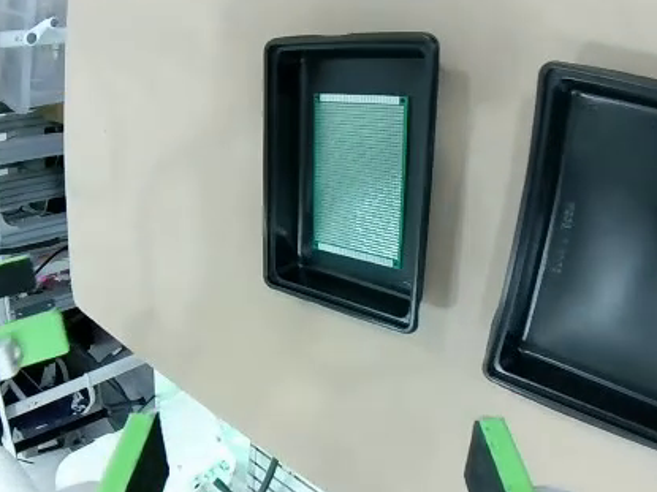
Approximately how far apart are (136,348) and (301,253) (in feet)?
1.101

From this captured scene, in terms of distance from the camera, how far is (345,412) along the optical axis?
0.463m

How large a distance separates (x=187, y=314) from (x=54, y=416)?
7.589ft

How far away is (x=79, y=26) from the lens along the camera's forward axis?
61.4 centimetres

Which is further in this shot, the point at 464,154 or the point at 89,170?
the point at 89,170

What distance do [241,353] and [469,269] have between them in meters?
0.261

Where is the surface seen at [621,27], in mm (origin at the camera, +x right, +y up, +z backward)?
(161, 121, -268)

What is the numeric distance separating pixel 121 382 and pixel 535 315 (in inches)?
104.32

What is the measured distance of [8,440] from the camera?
5.405 feet

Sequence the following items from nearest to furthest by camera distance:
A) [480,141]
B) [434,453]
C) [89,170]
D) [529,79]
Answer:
[529,79], [480,141], [434,453], [89,170]

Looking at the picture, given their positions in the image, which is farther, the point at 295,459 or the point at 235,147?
the point at 295,459

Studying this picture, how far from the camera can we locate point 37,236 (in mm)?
1649

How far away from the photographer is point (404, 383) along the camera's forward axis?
0.417m

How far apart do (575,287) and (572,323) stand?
2.3 cm

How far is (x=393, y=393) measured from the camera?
42.6cm

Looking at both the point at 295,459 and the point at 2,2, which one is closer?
the point at 295,459

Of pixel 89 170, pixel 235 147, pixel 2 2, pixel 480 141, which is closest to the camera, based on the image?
pixel 480 141

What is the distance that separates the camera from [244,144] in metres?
0.471

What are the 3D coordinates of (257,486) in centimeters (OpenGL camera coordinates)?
(-10.7, -36.6, -80.6)

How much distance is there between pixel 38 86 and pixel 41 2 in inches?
11.25

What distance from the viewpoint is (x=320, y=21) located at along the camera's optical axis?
1.298 feet

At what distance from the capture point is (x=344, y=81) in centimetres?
39.3

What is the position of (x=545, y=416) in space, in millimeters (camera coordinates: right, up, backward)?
(145, -112, -346)
